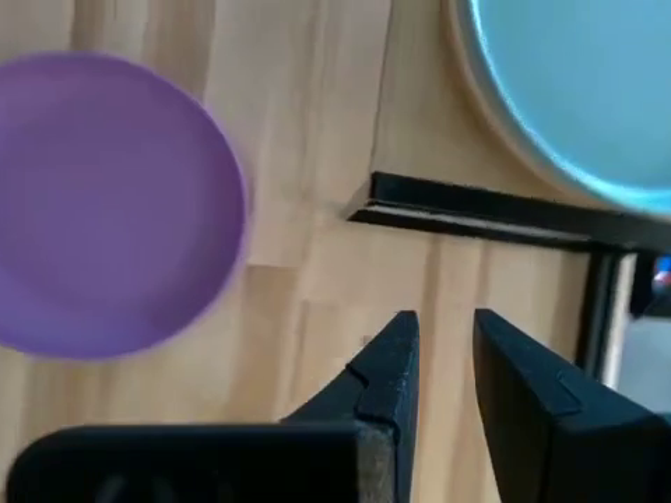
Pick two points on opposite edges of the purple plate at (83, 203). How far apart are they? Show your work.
Physical span ≈ 19.6 cm
Edges: (98, 55), (98, 358)
Span in the image = 358 - 55 = 303 px
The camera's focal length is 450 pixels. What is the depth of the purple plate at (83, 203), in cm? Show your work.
Distance from the camera = focal length · physical span / span in the image = 450 · 19.6 / 303 = 29.1 cm
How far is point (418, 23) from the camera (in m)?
0.201
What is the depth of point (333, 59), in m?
0.338
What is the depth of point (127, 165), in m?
0.309
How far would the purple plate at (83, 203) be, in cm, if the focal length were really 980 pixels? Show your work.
Distance from the camera = focal length · physical span / span in the image = 980 · 19.6 / 303 = 63.4 cm
